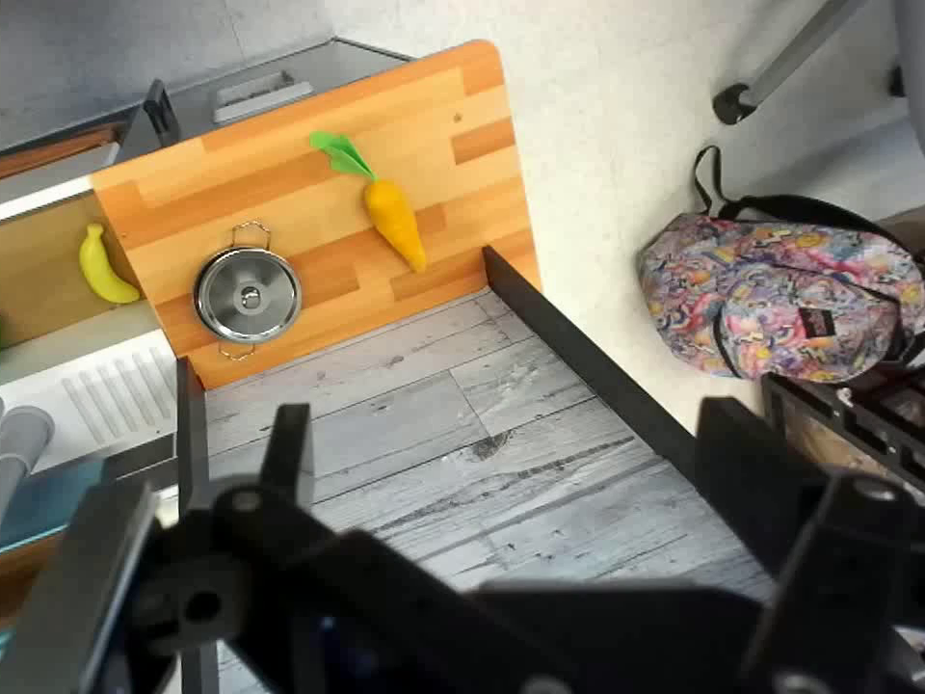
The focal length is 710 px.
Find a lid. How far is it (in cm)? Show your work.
Location: (231, 288)
Opposite edges: (194, 295), (301, 295)
Size in the image = 301 − 194 = 107 px
True size ≈ 9.9 cm
Depth = focal length × true size / size in the image = 710 × 9.9 / 107 = 65.7 cm
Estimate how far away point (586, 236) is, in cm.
138.7
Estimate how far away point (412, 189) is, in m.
0.697
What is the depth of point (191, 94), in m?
1.028
